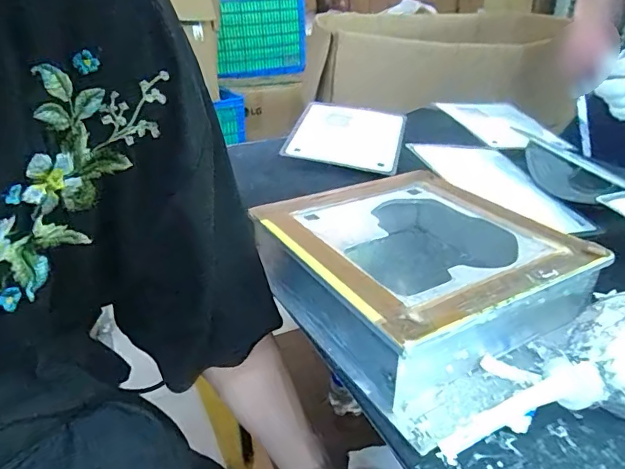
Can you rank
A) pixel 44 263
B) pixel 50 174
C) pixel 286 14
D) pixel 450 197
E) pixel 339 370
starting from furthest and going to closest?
pixel 286 14 → pixel 450 197 → pixel 339 370 → pixel 44 263 → pixel 50 174

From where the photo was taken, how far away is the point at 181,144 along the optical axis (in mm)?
276

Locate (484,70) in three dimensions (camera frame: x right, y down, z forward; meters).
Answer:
(0.315, -0.300, 0.878)

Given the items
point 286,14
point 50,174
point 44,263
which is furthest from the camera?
point 286,14

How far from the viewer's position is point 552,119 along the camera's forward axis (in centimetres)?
78.6

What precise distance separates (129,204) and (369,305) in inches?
6.31

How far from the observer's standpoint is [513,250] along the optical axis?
421mm

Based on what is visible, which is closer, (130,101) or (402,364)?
(130,101)

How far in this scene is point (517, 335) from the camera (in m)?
0.345

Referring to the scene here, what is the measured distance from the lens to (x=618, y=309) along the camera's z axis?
28.3 cm

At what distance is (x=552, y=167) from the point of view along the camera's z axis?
52.3 centimetres

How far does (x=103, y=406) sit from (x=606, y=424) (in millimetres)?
345

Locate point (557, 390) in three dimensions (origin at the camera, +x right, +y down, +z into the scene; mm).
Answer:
(139, 89, 273)

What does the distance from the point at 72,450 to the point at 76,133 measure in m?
0.224

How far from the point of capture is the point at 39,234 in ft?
0.857

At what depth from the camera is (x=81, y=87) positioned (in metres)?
0.233

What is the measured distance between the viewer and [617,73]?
2.045 ft

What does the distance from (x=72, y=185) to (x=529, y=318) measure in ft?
1.009

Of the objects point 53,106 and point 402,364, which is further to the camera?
point 402,364

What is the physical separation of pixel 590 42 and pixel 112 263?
721 millimetres

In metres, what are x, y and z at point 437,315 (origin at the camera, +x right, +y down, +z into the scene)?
(0.074, 0.048, 0.286)

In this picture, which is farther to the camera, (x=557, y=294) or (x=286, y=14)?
(x=286, y=14)

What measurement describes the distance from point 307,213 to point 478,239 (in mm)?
167
